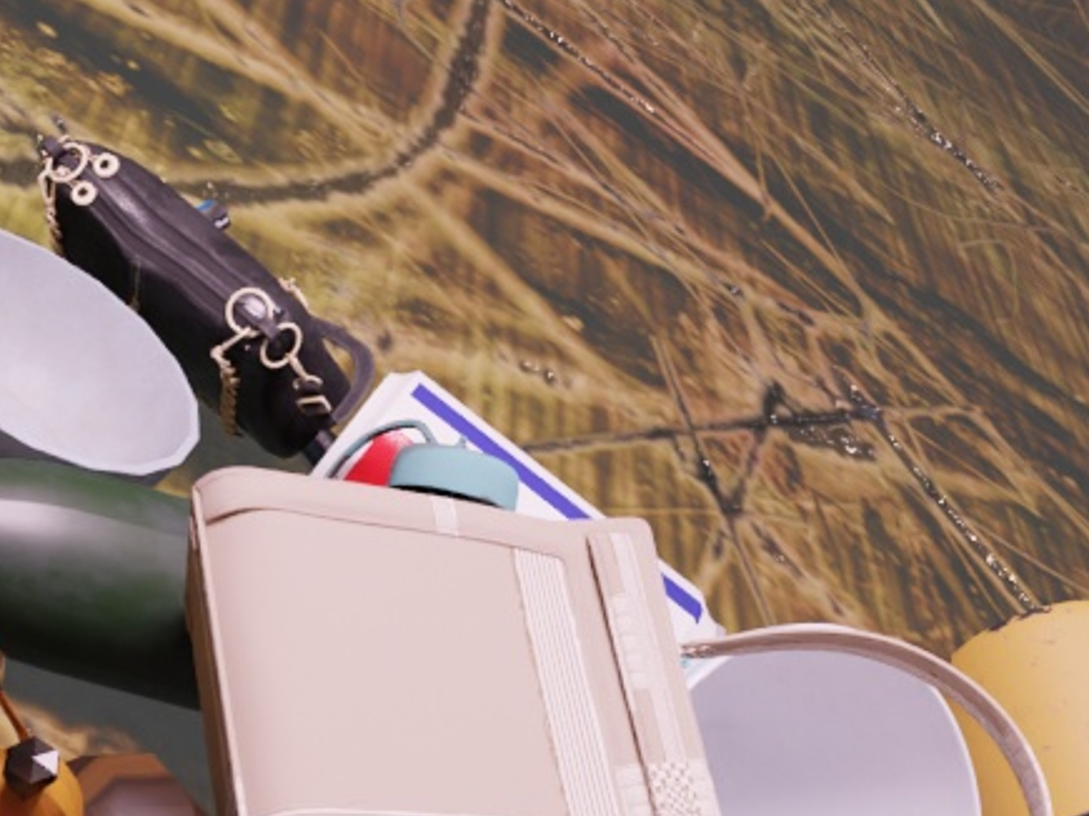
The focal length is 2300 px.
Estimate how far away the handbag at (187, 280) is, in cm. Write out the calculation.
Edge pixels: (39, 143), (338, 425)
Real size ≈ 12.9 cm
Size in the image = √((338 − 39)² + (425 − 143)²) = 411 px
Distance = focal length × real size / size in the image = 2300 × 12.9 / 411 = 72.2 cm
